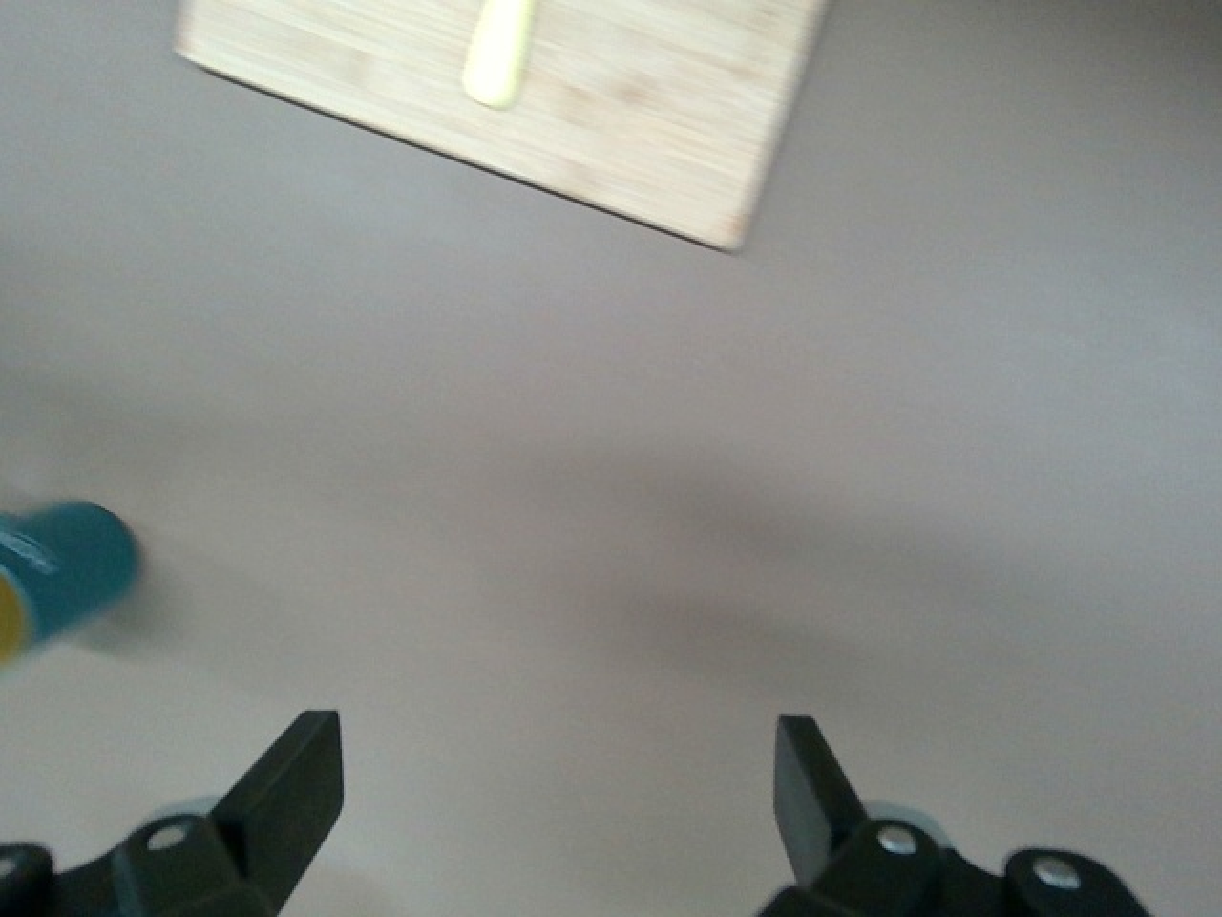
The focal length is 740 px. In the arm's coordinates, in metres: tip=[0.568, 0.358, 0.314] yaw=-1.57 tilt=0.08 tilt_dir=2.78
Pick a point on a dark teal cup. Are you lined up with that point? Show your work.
Dark teal cup: at (69, 554)
Where the gripper would land: (607, 460)
Error right in the picture: about -0.323 m
Error up in the picture: about -0.046 m
Picture right, in the arm's axes = (cos(yaw), sin(yaw)) = (cos(-1.57), sin(-1.57)) = (0.001, -1.000)
Picture up, in the arm's axes = (-sin(yaw), cos(yaw)) = (1.000, 0.001)
Move = error right * picture right + error up * picture up = -0.323 * (0.001, -1.000) + (-0.046) * (1.000, 0.001) = (-0.046, 0.323) m
New position = tip + move = (0.568, 0.358) + (-0.046, 0.323) = (0.522, 0.681) m
Distance to move = sqrt((-0.046)^2 + 0.323^2) = 0.326 m
Lined up (within 0.02 m)? 0.326 >= 0.02, so no
